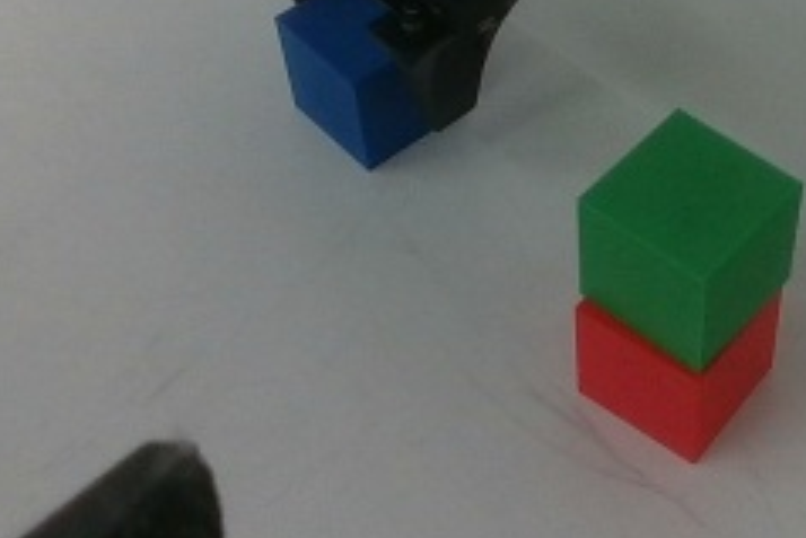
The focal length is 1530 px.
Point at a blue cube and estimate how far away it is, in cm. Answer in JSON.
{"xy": [353, 99], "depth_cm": 57.5}
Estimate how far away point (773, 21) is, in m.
0.66
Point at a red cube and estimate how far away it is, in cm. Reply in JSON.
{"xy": [675, 404], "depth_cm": 49.8}
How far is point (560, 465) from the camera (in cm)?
52.1
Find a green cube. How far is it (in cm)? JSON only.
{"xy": [692, 208], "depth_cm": 46.3}
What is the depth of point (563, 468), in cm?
52.0
